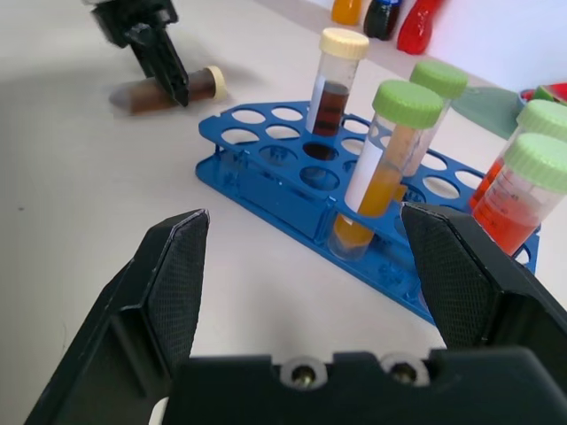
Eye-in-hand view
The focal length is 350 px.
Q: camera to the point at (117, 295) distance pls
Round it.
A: 0.06 m
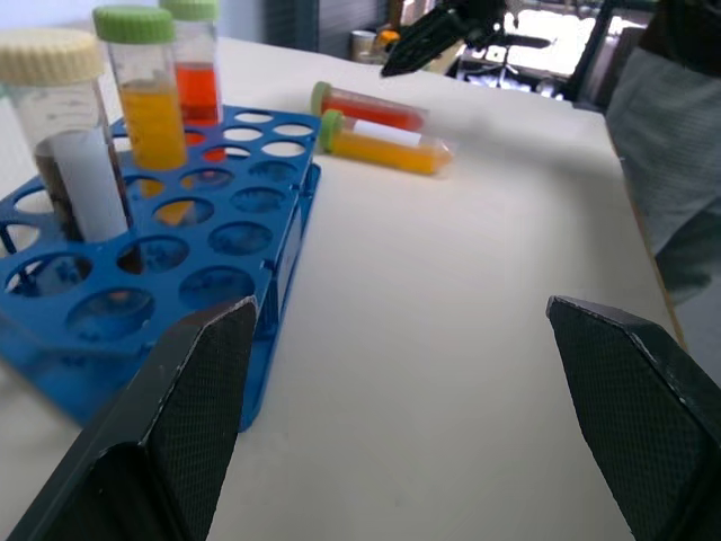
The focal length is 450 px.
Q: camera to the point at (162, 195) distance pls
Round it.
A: 0.22 m
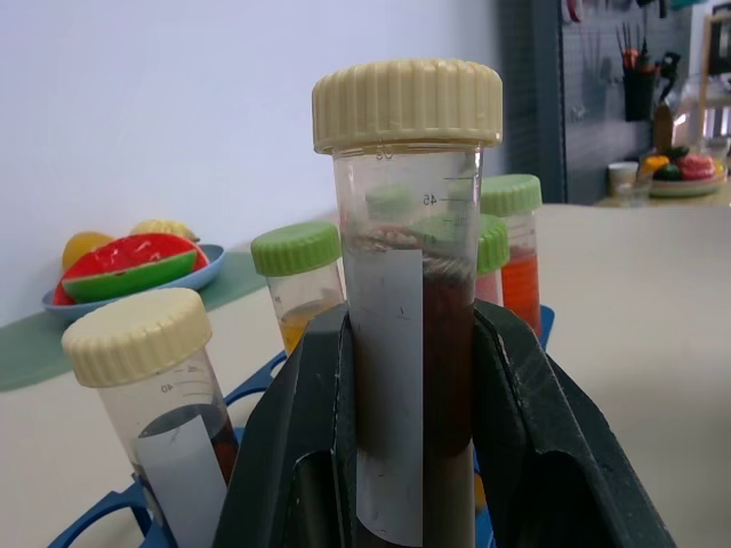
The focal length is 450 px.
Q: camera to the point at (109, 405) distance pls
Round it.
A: 0.12 m
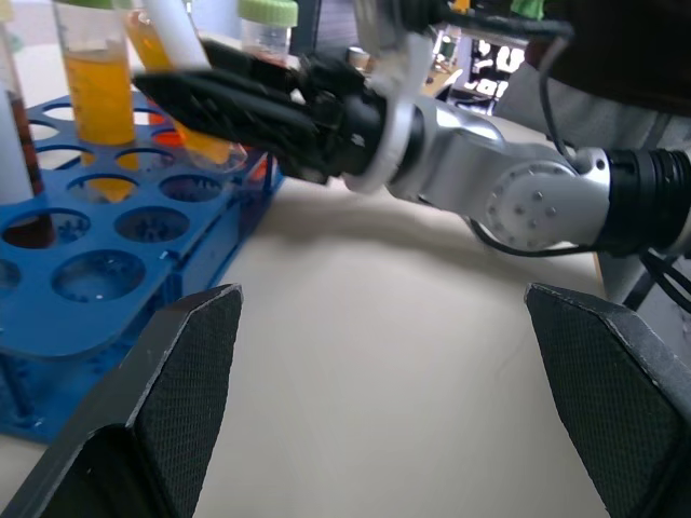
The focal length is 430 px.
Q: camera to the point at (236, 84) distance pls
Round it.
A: 0.19 m
